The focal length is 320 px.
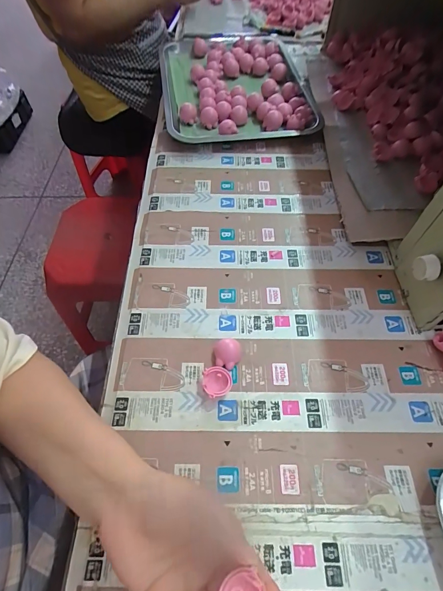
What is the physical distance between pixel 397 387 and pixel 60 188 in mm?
1734

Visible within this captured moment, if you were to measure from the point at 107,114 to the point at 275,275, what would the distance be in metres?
0.858

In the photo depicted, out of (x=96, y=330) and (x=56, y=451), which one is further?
(x=96, y=330)

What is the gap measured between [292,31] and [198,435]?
0.828m

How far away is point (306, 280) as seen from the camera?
15.73 inches

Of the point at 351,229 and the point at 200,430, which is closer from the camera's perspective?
the point at 200,430

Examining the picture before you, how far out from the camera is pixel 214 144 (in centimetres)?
51.1

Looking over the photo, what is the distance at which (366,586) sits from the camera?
0.828 feet

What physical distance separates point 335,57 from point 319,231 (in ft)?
1.418

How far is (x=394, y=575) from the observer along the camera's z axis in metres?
0.256

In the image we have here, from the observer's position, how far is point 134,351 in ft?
1.156

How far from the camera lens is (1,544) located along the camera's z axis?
0.235 meters

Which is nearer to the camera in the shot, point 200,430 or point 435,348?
point 200,430

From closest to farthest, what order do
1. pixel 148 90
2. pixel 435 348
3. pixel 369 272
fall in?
pixel 435 348, pixel 369 272, pixel 148 90

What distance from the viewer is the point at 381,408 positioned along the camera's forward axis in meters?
0.322

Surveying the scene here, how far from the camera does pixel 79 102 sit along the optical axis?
3.499 feet

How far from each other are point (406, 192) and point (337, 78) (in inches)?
11.68

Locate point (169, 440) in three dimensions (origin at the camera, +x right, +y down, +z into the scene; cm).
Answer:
(-5.0, 13.9, 30.8)

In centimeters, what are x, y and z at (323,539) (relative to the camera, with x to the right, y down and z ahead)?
(8.5, 20.3, 26.8)

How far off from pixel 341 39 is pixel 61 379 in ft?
2.460

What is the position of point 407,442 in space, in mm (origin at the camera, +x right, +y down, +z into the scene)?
(176, 139, 305)

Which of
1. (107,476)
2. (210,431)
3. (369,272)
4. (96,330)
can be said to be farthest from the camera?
(96,330)

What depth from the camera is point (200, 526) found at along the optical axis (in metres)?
0.219
